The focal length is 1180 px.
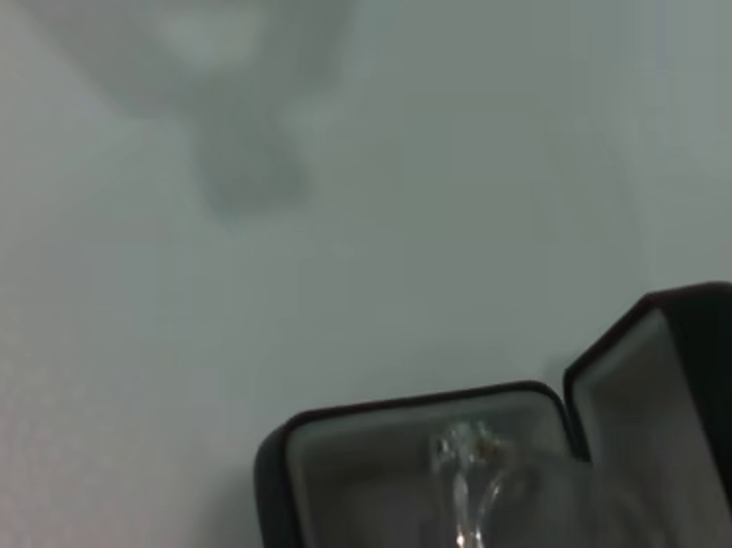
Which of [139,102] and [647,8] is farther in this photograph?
[647,8]

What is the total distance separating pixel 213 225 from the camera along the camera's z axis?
9.58 inches

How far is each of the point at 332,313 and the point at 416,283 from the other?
0.021m

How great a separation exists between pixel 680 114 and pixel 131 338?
0.518 feet

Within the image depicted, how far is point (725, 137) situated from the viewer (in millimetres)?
310

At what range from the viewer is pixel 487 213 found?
271mm

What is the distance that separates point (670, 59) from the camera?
311 millimetres

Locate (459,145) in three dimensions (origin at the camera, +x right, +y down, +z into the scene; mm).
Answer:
(22, -30, 275)

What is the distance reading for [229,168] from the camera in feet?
0.816

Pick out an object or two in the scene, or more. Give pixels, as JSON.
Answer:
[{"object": "glasses", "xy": [469, 535]}]

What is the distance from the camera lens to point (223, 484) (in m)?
0.227

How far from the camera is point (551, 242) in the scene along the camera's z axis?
0.904 feet

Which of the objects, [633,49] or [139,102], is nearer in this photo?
[139,102]

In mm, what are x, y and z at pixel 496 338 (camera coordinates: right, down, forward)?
(29, 14, 261)

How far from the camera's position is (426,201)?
10.47 inches

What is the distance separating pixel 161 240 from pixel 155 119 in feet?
0.088

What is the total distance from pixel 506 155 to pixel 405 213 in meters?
0.033
